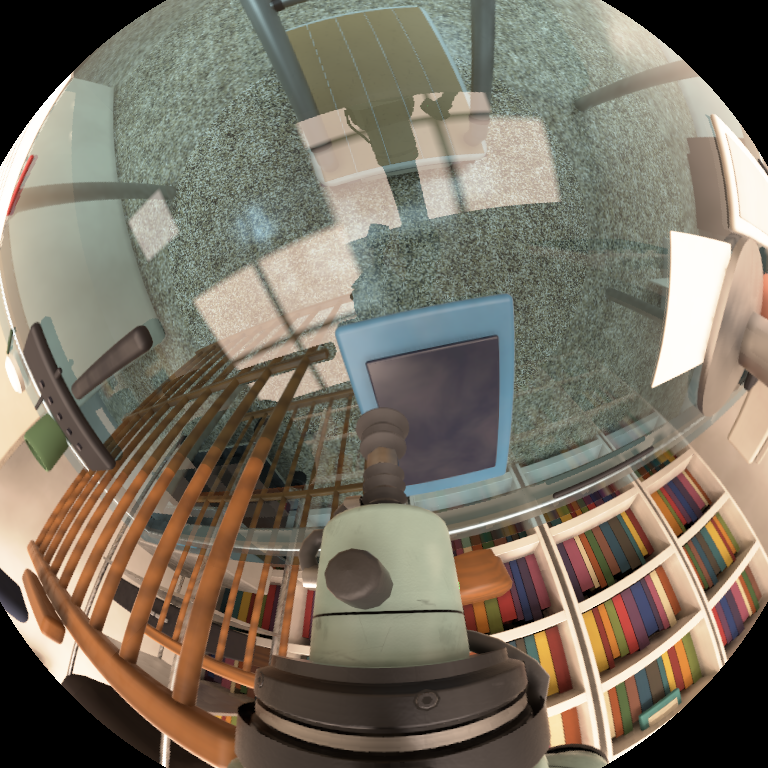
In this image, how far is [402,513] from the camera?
0.063 metres

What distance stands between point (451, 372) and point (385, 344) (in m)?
0.048

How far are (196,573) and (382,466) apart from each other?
0.745 metres

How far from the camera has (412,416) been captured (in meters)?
0.191

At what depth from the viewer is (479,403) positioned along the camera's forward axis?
187 millimetres

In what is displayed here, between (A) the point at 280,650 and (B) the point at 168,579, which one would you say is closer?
(A) the point at 280,650

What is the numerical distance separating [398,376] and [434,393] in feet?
0.094

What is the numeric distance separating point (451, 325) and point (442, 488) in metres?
0.162

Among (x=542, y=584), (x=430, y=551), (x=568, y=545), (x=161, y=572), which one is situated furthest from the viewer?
(x=568, y=545)

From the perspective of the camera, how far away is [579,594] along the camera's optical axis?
712mm

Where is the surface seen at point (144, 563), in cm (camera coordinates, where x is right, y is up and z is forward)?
(-170.6, -127.9, 101.9)

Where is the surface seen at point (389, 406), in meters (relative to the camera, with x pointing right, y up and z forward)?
(0.004, -0.016, 0.186)

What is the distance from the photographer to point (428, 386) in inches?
7.03

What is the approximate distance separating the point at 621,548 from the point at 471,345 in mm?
1579

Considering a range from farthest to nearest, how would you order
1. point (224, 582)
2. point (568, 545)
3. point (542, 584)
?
1. point (568, 545)
2. point (542, 584)
3. point (224, 582)

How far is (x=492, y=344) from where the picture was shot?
0.163 meters

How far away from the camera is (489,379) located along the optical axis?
17.7 cm

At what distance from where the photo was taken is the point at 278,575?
3.608ft

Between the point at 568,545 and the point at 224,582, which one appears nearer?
the point at 224,582

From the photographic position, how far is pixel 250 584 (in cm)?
71.1

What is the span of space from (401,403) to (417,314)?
0.063m

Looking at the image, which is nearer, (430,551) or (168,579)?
(430,551)

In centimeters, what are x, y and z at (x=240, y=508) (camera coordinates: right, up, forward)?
(-11.9, -10.4, 18.2)
